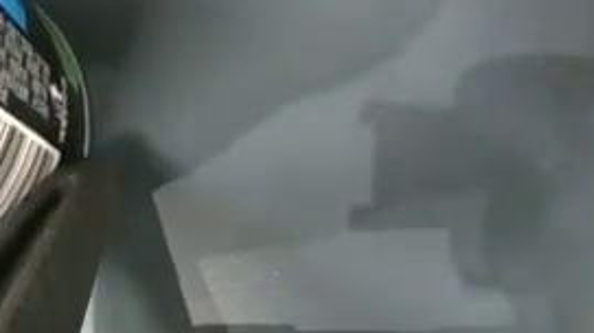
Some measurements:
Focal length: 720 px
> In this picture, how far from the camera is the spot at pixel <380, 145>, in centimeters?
13.8 cm
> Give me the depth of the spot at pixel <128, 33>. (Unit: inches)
5.6 in
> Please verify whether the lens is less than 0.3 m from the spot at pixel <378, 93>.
Yes
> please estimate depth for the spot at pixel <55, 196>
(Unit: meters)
0.112 m
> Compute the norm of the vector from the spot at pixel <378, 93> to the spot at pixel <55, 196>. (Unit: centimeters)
6.3 cm
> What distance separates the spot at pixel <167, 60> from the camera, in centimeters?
14.0 cm
